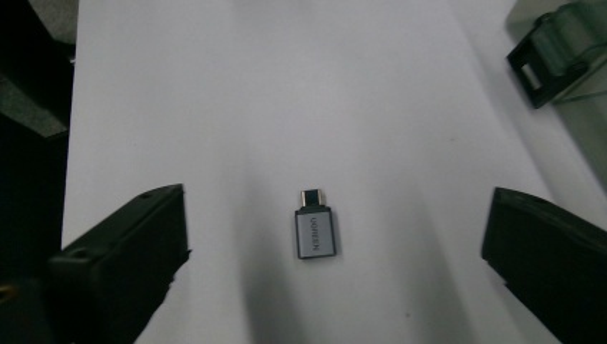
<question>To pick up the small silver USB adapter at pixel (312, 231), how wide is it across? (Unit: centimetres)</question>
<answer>1.4cm.</answer>
